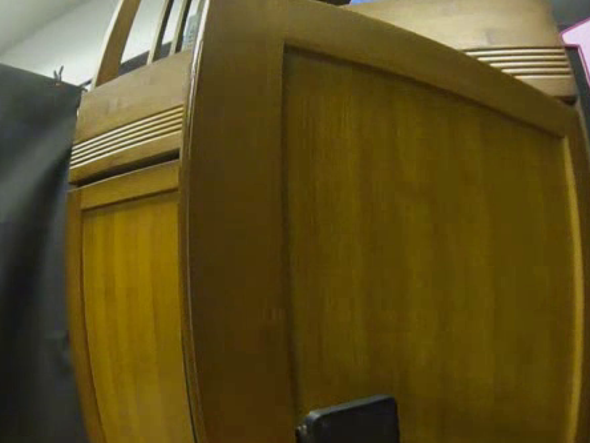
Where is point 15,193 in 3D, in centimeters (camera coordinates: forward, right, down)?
(103.4, -80.7, -12.7)

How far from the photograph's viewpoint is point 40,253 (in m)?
1.07

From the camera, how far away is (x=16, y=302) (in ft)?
3.18

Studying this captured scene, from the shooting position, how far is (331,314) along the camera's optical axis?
0.16m

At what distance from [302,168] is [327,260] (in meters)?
0.04

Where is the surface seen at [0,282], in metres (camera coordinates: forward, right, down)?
(0.940, -0.804, 0.142)

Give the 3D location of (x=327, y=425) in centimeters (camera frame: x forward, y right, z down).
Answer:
(11.2, 0.8, 6.7)

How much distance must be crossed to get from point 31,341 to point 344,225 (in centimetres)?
116.0

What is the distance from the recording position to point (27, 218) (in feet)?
3.47

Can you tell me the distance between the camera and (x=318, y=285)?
0.16 meters

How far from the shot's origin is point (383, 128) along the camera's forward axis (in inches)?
7.06

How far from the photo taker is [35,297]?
1.02 m

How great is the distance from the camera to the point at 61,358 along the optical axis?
101.5 centimetres

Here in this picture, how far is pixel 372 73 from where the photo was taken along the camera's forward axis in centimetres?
18.1
